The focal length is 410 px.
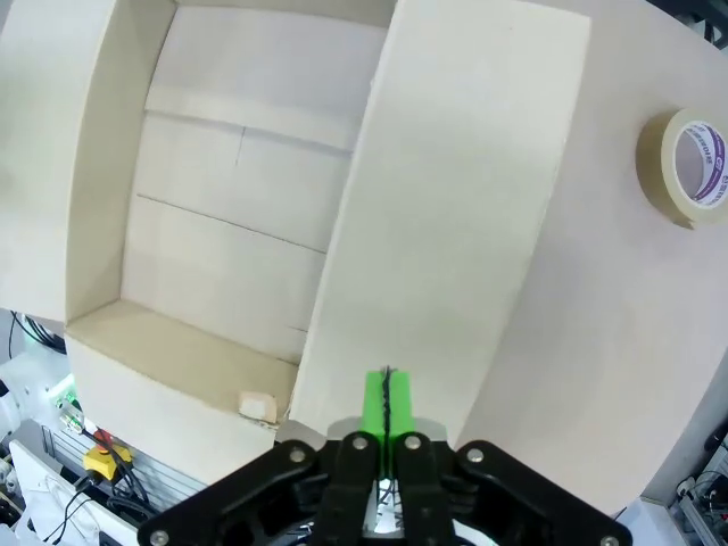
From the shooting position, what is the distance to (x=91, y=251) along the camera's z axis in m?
0.348

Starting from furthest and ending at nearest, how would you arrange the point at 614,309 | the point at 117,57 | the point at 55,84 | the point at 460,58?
1. the point at 614,309
2. the point at 117,57
3. the point at 55,84
4. the point at 460,58

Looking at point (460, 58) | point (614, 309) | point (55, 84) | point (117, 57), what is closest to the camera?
point (460, 58)

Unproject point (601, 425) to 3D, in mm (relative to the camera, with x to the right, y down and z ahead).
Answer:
(269, 162, 386)

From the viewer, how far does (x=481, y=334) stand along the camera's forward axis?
0.260 metres

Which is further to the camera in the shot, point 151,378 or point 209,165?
point 209,165

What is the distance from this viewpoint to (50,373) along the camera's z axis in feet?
1.883

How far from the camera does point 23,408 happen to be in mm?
501

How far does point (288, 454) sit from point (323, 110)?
0.320m

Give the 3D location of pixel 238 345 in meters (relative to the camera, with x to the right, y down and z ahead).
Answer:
(-0.134, 0.067, 0.415)

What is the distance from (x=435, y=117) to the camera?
233 mm

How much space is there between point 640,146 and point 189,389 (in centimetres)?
47.3

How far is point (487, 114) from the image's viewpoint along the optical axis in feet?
0.716

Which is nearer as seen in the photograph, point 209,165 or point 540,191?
point 540,191

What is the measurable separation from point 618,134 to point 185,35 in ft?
1.456

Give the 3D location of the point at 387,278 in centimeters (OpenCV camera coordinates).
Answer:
(1.5, -0.3, 26.4)

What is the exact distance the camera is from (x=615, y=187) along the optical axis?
1.077 ft

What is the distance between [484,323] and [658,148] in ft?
0.761

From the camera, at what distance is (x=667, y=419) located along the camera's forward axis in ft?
1.225

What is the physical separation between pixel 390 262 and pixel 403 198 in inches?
1.64

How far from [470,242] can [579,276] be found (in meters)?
0.182

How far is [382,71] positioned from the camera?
0.792 ft
